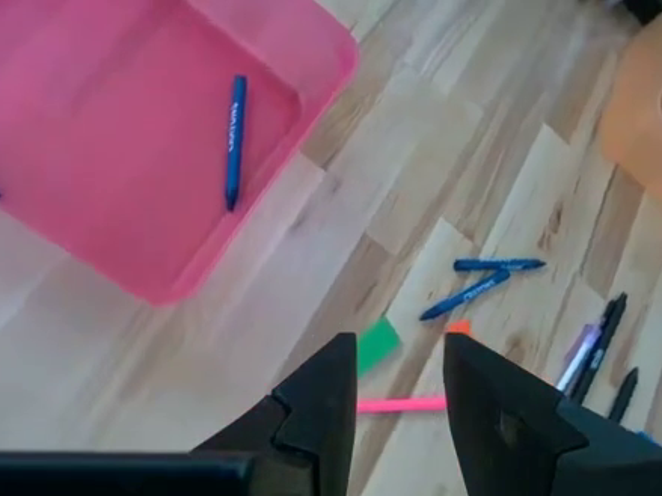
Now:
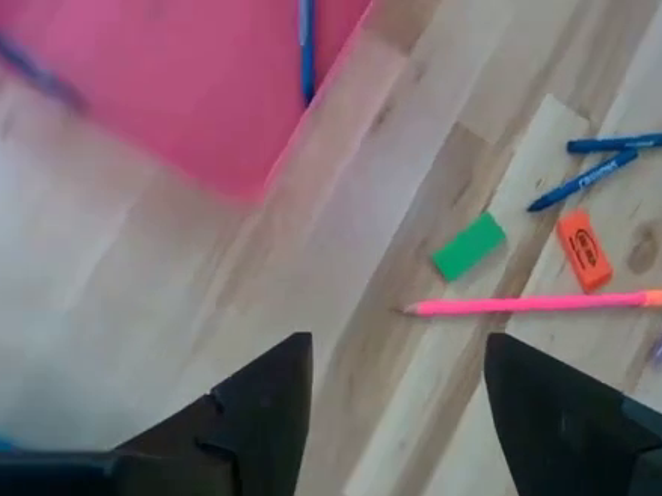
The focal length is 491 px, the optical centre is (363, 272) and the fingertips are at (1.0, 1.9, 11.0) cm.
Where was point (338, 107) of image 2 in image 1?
[259, 211]
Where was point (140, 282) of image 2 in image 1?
[33, 371]
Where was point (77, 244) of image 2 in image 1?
out of view
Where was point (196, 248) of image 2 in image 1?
[100, 339]
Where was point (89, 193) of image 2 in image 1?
out of view
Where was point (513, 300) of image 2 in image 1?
[404, 401]
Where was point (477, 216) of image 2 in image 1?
[376, 321]
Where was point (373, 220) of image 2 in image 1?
[284, 318]
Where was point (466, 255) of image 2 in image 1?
[365, 357]
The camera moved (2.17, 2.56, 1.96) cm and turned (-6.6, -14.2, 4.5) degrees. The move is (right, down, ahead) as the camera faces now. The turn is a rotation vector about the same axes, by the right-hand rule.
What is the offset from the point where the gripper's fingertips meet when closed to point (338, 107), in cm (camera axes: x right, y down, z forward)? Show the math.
Match in image 1: (259, 211)
Lens distortion: small
Corrected for the turn = (259, 211) rotated by (6.6, 14.2, -4.5) degrees = (375, 158)
Parallax in y = 158 - 107 = 51 px
Pixels from centre = 158 - 272 = -114 px
Depth = (focal length * move down - pixels from centre * move ahead) / parallax = (491 * 2.56 - (-114) * 1.96) / 51 = (1256.96 - (-223.44)) / 51 = 1480.4 / 51 = 29.0 cm
Right of the camera = (x - centre x) * depth / focal length = (338 - 363) * 29.0 / 491 = -1.5 cm
Down from the camera = (y - centre y) * depth / focal length = (107 - 272) * 29.0 / 491 = -9.7 cm
Offset = (right, down, depth) - fingertips = (-1.5, -9.7, 29.0) - (1.0, 1.9, 11.0) = (-2.5, -11.6, 18.0) cm
Is that point where the fingertips would close? no
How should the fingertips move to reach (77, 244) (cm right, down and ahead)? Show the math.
Match in image 1: out of view, so can't triangulate
Estimated depth ≈ 25.8 cm
Right of the camera ≈ -15.2 cm
Down from the camera ≈ -1.5 cm
Offset = (right, down, depth) - fingertips = (-15.2, -1.5, 25.8) - (1.0, 1.9, 11.0) = (-16.2, -3.4, 14.8) cm
Is that point where the fingertips would close? no
